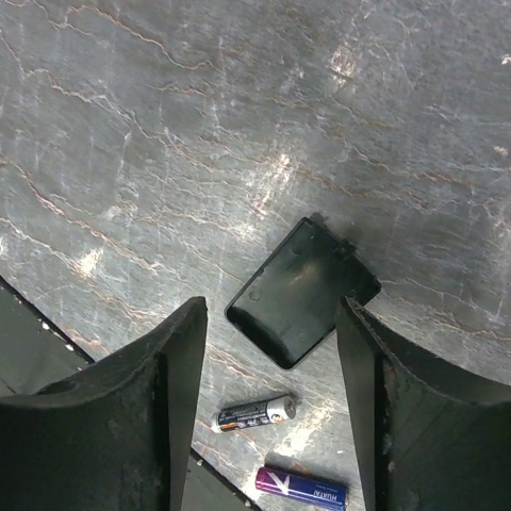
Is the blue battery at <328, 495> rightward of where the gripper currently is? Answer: yes
